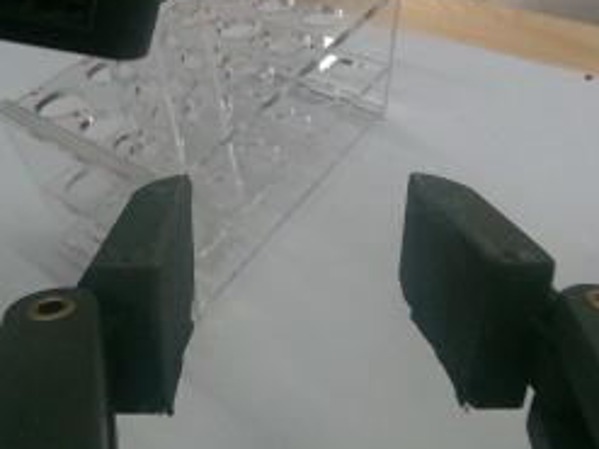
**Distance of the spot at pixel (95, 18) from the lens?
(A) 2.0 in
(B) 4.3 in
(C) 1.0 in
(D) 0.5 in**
B

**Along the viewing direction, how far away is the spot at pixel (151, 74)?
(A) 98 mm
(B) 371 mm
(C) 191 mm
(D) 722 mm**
C

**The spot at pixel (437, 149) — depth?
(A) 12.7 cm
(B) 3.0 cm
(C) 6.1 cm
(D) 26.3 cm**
D

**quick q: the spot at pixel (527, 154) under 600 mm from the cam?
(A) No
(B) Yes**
B

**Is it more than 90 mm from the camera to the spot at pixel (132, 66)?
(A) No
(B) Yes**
B

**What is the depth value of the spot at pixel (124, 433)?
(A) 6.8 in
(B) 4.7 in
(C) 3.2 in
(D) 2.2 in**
A

